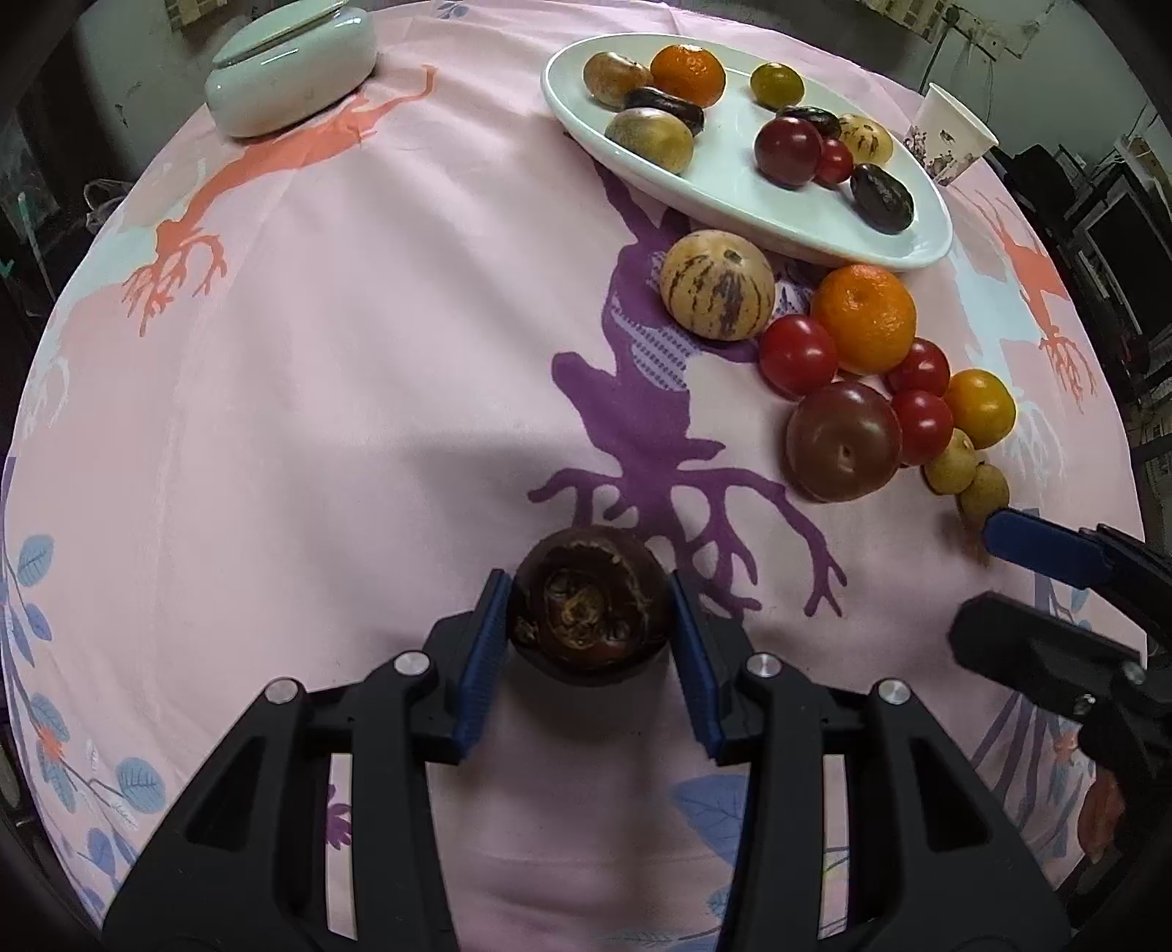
Give the depth of the striped melon-like fruit at column 717, row 285 relative to the camera. Give it in metres. -> Relative to the camera, the striped melon-like fruit at column 717, row 285 sits at a depth of 0.132 meters.
Give the depth of the white oval plate relative to the camera. Give it in metres. -> Relative to the camera, the white oval plate sits at a depth of 0.184 meters.
Give the depth of the dark brown round fruit at column 590, row 605 relative to the camera. Give it in metres. -> Relative to the camera, the dark brown round fruit at column 590, row 605 sits at a depth of 0.103 meters.
Give the depth of the dark plum relative to the camera. Give it in metres. -> Relative to the camera, the dark plum sits at a depth of 0.121 meters.
How wide is the dark brown round fruit at column 590, row 605, for grasping purposes (metres)? -> A gripper closing on the dark brown round fruit at column 590, row 605 needs an opening of about 0.041 meters.
